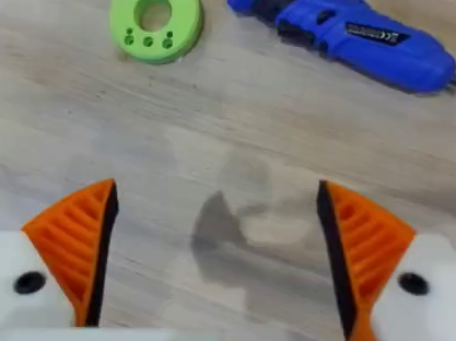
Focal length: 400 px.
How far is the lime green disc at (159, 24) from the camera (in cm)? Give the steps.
Real span ~ 8.8 cm
Endpoints: (109, 24), (200, 24)
Span in the image = 200 - 109 = 91 px
Distance from the camera = focal length * real span / span in the image = 400 * 8.8 / 91 = 38.7 cm
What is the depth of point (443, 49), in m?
0.33
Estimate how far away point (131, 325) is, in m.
0.39
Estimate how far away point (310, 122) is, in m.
0.37
